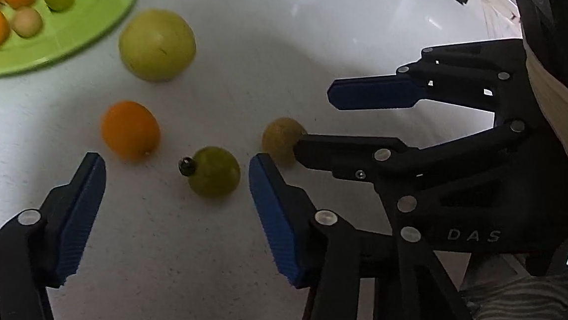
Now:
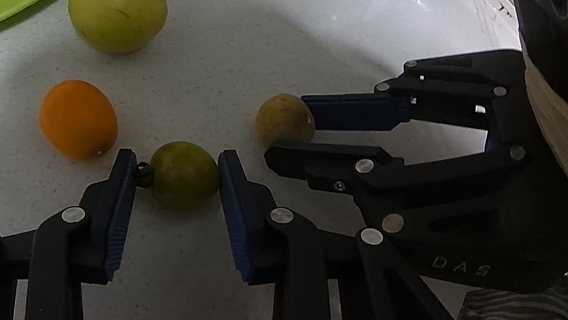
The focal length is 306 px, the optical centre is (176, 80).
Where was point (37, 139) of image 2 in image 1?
[96, 146]
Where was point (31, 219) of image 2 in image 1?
hidden
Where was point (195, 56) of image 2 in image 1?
[219, 82]
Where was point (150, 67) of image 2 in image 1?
[184, 92]
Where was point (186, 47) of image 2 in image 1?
[212, 75]
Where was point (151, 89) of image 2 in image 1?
[185, 109]
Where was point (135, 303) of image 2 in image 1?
[170, 269]
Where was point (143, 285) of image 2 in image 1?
[176, 255]
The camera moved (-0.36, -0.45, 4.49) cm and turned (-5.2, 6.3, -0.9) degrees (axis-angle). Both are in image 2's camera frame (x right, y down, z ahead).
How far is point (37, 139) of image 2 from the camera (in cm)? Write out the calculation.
In image 1: (96, 146)
Lens distortion: too large to triangulate
Depth by eye ≈ 13.3 cm
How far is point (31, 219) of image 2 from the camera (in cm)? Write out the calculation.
In image 1: hidden, so can't triangulate
Depth by eye ≈ 11.1 cm
